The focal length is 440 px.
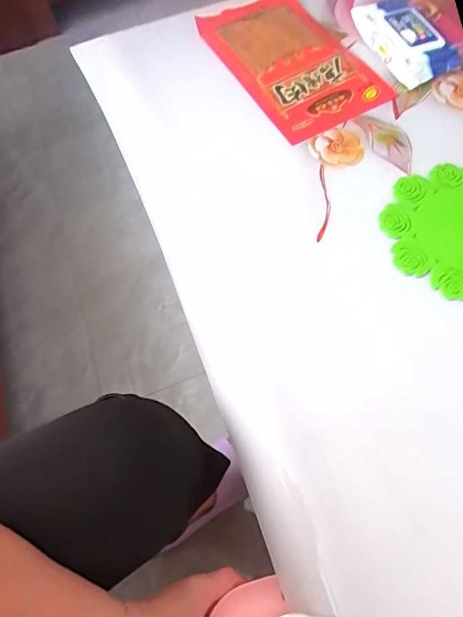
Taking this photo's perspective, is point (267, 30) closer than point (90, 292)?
Yes

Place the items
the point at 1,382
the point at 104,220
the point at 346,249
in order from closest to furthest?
the point at 346,249 → the point at 1,382 → the point at 104,220

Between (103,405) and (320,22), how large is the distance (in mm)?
641

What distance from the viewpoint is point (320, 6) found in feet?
2.30

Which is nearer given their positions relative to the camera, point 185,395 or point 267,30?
point 267,30

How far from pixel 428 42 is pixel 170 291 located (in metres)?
0.61

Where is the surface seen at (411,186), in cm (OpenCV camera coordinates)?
(21.3, -14.5, 51.4)

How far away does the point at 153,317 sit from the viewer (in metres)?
0.92

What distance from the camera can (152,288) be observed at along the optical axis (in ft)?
3.05

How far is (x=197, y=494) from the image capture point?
2.055 ft

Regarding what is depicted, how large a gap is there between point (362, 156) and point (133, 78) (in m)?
0.57

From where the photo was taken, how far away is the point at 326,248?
496 mm

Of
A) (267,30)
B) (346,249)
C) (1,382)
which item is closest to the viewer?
(346,249)

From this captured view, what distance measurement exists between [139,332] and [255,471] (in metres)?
0.49

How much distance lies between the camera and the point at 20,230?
1009 mm

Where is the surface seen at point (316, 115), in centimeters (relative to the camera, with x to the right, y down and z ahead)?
(11.4, -26.0, 58.4)

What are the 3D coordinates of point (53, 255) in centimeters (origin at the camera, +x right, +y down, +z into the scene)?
(-41.7, -12.3, 103.6)

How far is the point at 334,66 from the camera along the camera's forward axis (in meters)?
0.61

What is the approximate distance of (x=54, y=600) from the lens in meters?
0.29

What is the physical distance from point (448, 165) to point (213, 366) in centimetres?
37.2

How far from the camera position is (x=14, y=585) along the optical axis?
28.1cm

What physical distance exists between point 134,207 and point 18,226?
268mm

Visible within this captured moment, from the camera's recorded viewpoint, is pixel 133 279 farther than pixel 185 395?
Yes
